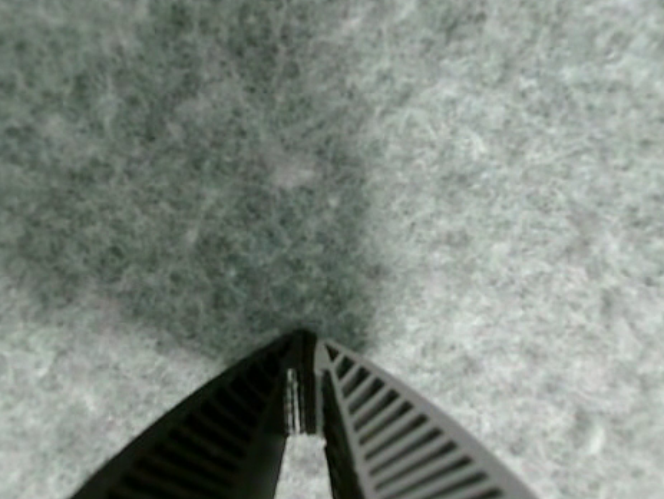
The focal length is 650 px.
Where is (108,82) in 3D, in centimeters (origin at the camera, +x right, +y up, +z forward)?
(-3.6, 2.7, 10.6)

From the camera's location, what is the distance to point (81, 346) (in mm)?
118

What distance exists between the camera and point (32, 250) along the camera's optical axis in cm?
11.4

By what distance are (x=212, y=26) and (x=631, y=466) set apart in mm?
110

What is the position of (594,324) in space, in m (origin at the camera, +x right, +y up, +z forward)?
(0.047, -0.013, 0.116)

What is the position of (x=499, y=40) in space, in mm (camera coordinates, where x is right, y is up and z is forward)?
(27, 33, 104)

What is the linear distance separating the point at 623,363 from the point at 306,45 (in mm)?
79

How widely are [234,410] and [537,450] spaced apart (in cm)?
5.9

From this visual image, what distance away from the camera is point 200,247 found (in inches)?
4.45

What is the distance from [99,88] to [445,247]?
6.3 cm

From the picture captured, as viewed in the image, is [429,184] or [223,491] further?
[429,184]

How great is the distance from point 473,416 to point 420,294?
2.6 cm

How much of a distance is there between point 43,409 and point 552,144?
0.337 ft

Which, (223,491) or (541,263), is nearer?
(223,491)

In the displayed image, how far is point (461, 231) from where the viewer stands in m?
0.11

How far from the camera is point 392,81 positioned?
106 mm

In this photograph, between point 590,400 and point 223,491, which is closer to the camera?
point 223,491

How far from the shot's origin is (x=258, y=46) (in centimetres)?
10.5

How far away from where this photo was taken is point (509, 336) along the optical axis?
0.12 meters

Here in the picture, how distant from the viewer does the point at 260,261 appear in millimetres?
114

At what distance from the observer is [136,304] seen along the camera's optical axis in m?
0.12
